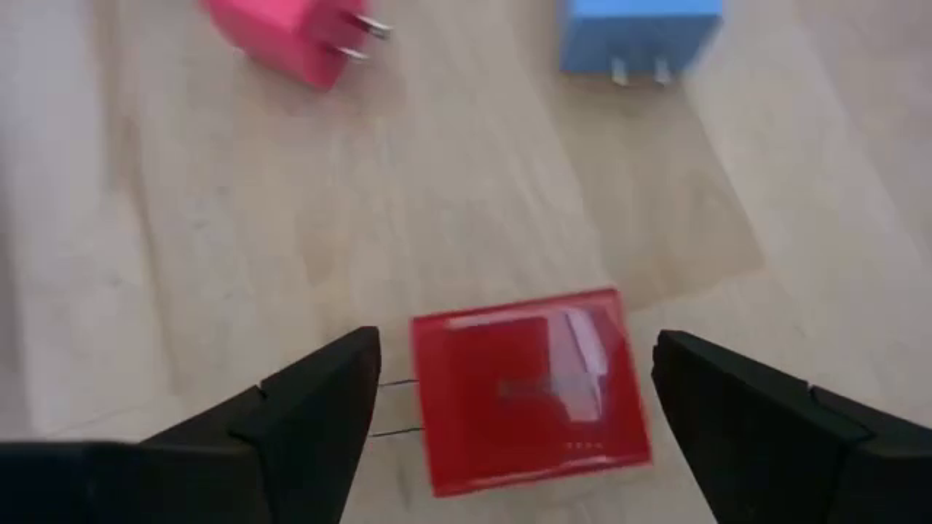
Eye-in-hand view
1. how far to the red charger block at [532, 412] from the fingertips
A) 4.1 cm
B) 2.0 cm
B
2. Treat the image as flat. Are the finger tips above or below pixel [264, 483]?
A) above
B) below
A
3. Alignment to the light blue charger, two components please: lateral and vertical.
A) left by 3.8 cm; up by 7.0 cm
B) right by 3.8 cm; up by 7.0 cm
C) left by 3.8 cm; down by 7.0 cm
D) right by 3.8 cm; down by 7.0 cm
B
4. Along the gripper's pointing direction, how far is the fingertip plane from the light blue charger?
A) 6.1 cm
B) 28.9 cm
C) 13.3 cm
A
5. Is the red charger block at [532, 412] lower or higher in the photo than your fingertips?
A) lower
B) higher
A
